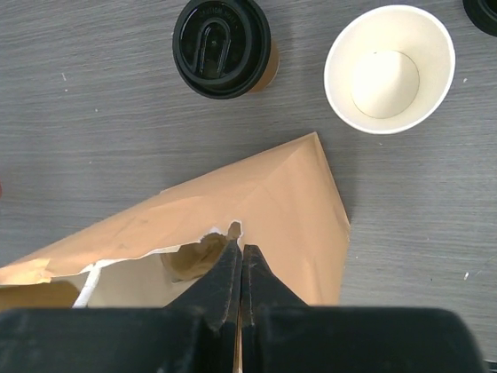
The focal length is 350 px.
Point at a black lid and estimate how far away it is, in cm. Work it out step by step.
Position in the image: (223, 35)
Endpoints: (173, 49), (270, 49)
Size in pixels = 270 − 173 = 97 px
Physical size ≈ 8.3 cm
Depth = focal length × physical size / size in pixels = 350 × 8.3 / 97 = 29.9 cm
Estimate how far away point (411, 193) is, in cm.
35.9
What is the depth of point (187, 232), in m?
0.15
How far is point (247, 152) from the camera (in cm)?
40.9
